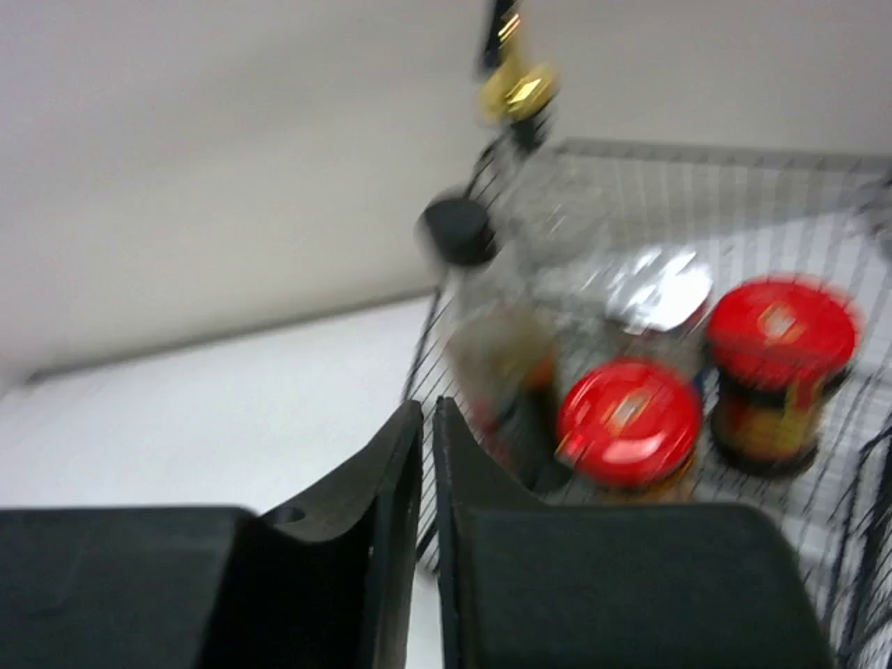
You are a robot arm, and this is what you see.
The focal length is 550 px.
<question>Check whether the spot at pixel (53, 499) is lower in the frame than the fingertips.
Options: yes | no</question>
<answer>yes</answer>
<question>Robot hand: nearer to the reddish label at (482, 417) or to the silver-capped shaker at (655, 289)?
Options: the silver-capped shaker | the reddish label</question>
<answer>the reddish label</answer>
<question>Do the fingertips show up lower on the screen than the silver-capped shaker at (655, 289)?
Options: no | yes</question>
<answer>yes</answer>
